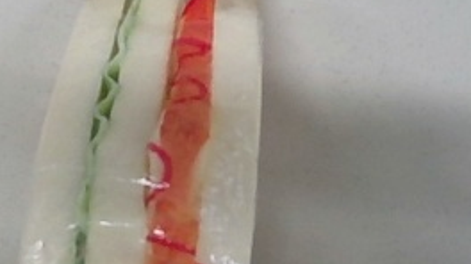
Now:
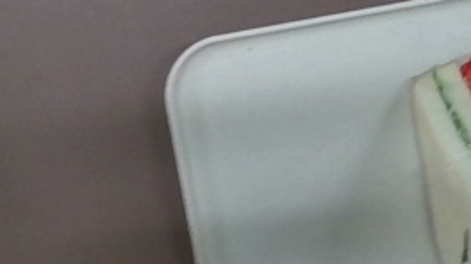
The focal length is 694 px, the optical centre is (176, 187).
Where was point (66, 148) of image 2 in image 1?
out of view
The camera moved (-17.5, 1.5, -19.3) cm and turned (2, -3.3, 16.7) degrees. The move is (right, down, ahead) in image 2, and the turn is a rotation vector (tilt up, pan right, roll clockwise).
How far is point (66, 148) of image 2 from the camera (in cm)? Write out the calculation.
Match in image 1: out of view, so can't triangulate
Depth ≈ 41.6 cm
